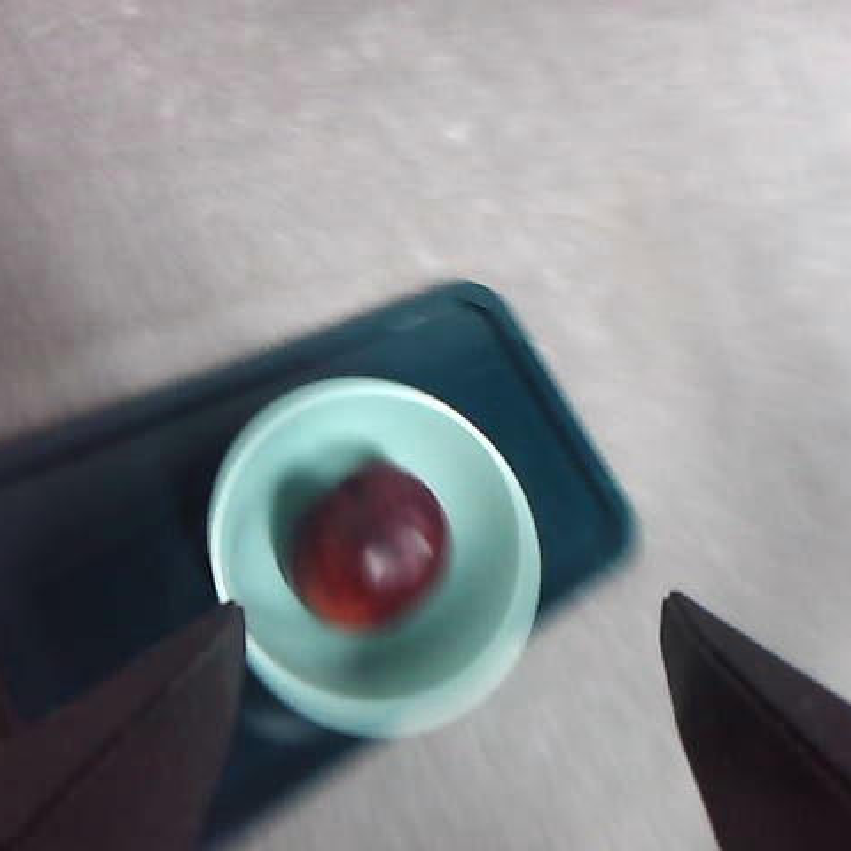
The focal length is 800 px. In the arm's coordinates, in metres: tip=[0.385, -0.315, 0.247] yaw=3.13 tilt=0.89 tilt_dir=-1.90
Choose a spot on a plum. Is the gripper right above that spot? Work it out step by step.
Plum: at (373, 545)
Going straight down, the gripper lands at: (259, 754)
Offset right in the image ≈ 0.025 m
Offset up in the image ≈ 0.066 m
Image right, in the arm's axes = (cos(yaw), sin(yaw)) = (cos(3.13), sin(3.13)) = (-1.000, 0.012)
Image up, in the arm's axes = (-sin(yaw), cos(yaw)) = (-0.012, -1.000)
Move = offset right × image right + offset up × image up = 0.025 × (-1.000, 0.012) + 0.066 × (-0.012, -1.000) = (-0.026, -0.066) m
New position = tip + move = (0.385, -0.315) + (-0.026, -0.066) = (0.359, -0.381) m
Length of the move = √((-0.026)² + (-0.066)²) = 0.071 m
Lined up (within 0.02 m)? 0.071 ≥ 0.02, so no
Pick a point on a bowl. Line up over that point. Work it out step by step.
Bowl: at (502, 516)
Going straight down, the gripper lands at: (259, 754)
Offset right in the image ≈ 0.081 m
Offset up in the image ≈ 0.087 m
Image right, in the arm's axes = (cos(yaw), sin(yaw)) = (cos(3.13), sin(3.13)) = (-1.000, 0.012)
Image up, in the arm's axes = (-sin(yaw), cos(yaw)) = (-0.012, -1.000)
Move = offset right × image right + offset up × image up = 0.081 × (-1.000, 0.012) + 0.087 × (-0.012, -1.000) = (-0.082, -0.086) m
New position = tip + move = (0.385, -0.315) + (-0.082, -0.086) = (0.303, -0.401) m
Length of the move = √((-0.082)² + (-0.086)²) = 0.119 m
Already lined up (within 0.02 m)? 0.119 ≥ 0.02, so no
